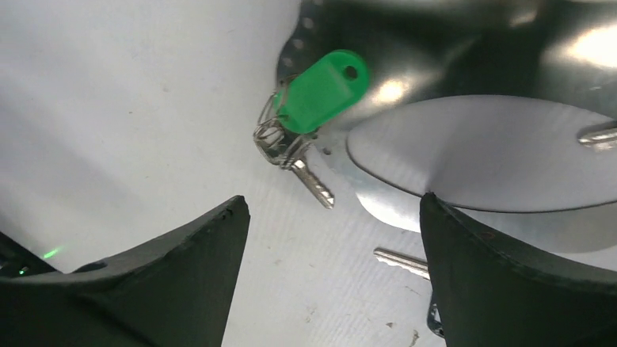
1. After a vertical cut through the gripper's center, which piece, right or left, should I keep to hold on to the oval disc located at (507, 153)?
right
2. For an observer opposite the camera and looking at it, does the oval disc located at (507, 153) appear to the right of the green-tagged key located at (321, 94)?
no
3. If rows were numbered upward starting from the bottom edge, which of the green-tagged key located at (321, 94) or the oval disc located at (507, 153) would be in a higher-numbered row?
the green-tagged key
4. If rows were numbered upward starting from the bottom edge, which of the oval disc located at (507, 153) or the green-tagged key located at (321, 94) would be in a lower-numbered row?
the oval disc
